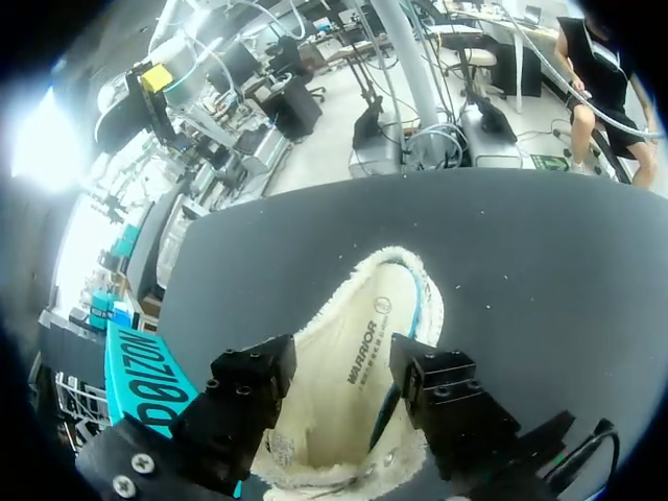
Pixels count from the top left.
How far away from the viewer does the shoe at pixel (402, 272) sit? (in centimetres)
14.6 centimetres
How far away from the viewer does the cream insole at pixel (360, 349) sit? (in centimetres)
12.7 centimetres
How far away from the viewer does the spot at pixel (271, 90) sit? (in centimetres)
145.0 centimetres
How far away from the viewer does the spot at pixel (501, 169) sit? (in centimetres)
18.4 centimetres
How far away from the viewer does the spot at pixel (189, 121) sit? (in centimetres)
129.4 centimetres
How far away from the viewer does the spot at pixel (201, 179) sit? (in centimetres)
217.3 centimetres
